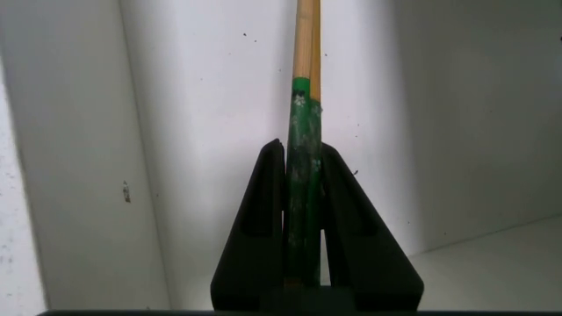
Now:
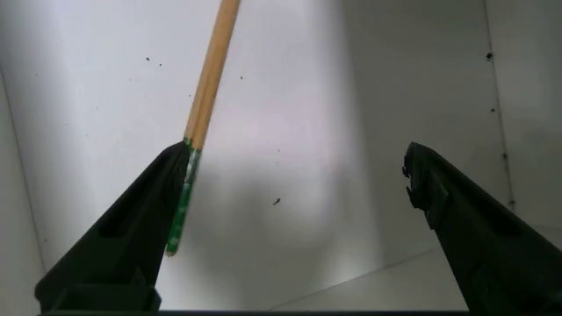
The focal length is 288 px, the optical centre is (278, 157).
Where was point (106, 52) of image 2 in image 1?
[208, 28]
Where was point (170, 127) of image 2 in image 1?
[261, 99]
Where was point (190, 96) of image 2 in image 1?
[279, 71]
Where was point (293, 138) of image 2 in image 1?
[371, 115]
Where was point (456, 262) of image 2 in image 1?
on the gripper
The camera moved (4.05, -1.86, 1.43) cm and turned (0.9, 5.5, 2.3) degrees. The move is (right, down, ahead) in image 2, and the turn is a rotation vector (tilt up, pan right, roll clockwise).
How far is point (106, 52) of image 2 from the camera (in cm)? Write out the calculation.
In image 1: (208, 28)
Lens distortion: small
Corrected for the turn = (208, 28) rotated by (-0.9, -5.5, -2.3) degrees = (173, 33)
Parallax in x = 173 − 106 = 67 px
Pixels from centre = 173 − 278 = -105 px
Depth = (focal length × move right − pixels from centre × move ahead) / parallax = (288 × 4.05 − (-105) × 1.43) / 67 = (1166.4 − (-150.15)) / 67 = 1316.55 / 67 = 19.6 cm
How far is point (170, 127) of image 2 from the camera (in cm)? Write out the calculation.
In image 1: (261, 99)
Lens distortion: small
Corrected for the turn = (261, 99) rotated by (-0.9, -5.5, -2.3) degrees = (231, 104)
Parallax in x = 231 − 170 = 61 px
Pixels from centre = 231 − 278 = -47 px
Depth = (focal length × move right − pixels from centre × move ahead) / parallax = (288 × 4.05 − (-47) × 1.43) / 61 = (1166.4 − (-67.21)) / 61 = 1233.61 / 61 = 20.2 cm
